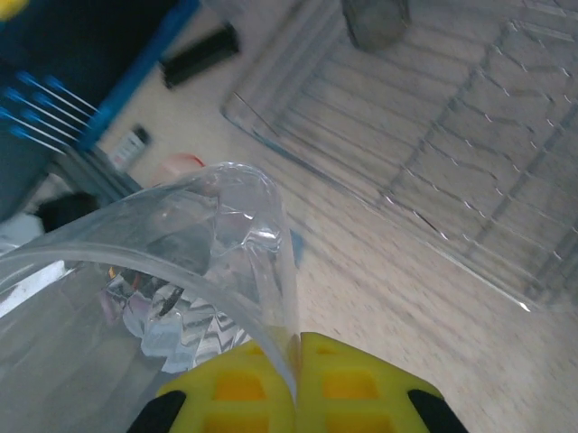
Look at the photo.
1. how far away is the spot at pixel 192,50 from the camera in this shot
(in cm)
61.8
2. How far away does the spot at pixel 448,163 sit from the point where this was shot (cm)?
42.1
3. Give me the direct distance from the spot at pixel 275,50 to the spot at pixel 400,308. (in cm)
43.9
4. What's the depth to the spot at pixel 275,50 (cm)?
57.2
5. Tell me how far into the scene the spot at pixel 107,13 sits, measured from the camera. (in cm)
63.5
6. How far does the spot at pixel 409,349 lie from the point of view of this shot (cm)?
38.1
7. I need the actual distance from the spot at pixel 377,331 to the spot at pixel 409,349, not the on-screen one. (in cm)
3.9
